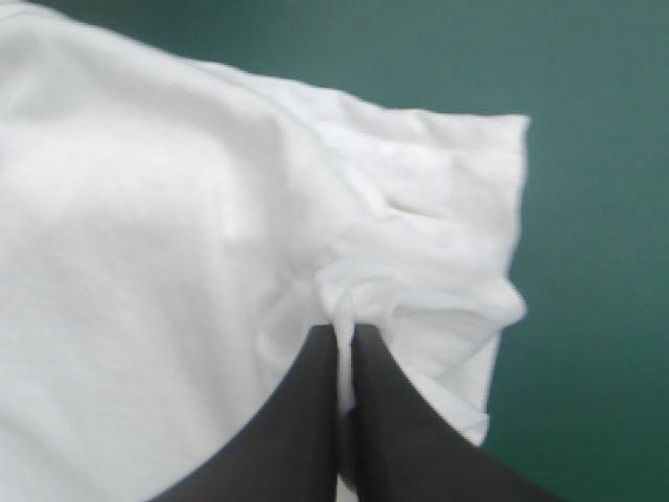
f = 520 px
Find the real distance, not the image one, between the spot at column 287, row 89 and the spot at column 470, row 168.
6.7 cm
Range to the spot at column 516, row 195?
17.3 cm
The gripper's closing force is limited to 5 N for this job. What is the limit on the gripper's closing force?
5 N
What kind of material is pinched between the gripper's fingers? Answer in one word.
Fabric
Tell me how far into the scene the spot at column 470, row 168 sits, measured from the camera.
17.2 cm
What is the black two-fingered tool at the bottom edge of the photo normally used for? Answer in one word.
Gripping
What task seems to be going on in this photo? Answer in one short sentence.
The robot seems to be handling or folding a piece of white fabric.
